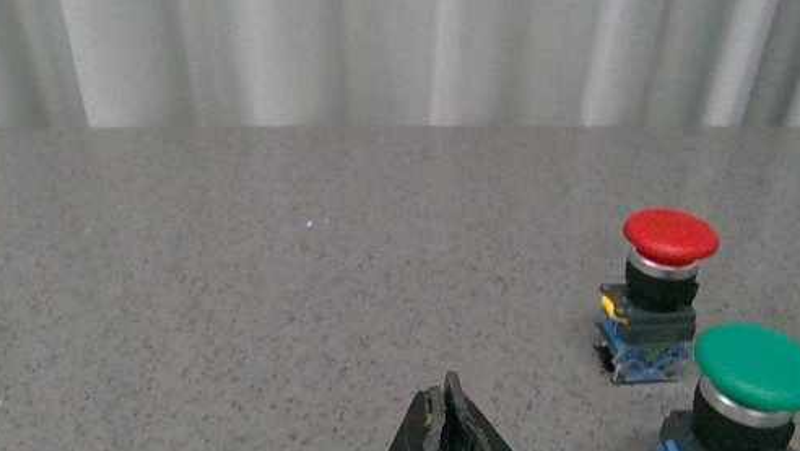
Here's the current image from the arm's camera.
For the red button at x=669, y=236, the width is 4 centimeters.
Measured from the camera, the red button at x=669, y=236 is 27 centimeters away.
